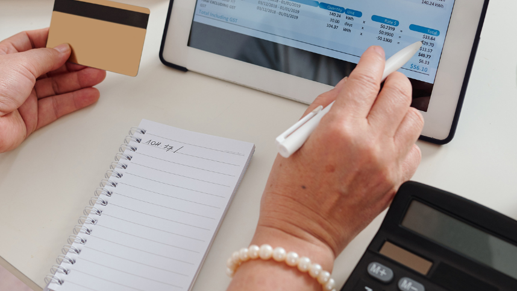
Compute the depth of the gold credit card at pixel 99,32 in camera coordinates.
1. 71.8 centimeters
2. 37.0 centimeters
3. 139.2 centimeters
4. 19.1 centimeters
1
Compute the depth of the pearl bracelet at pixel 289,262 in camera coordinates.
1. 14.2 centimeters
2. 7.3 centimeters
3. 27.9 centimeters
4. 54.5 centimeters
4
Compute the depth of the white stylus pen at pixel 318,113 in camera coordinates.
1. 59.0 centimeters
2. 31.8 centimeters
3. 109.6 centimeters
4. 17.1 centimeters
1
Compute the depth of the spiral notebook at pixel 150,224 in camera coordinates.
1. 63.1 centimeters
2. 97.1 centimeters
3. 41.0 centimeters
1
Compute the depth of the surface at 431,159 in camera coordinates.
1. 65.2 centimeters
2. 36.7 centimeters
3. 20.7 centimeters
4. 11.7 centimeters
1
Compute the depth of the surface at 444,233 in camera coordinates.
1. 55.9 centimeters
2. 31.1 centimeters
1
